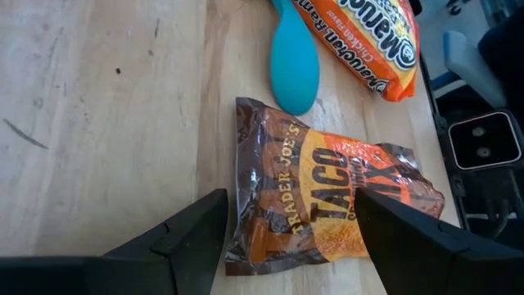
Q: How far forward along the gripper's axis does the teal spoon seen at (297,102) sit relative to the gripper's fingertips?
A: about 3.8 centimeters
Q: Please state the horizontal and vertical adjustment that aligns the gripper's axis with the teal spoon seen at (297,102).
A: right: 0.7 centimeters; up: 3.2 centimeters
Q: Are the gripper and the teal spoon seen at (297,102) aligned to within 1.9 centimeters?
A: no
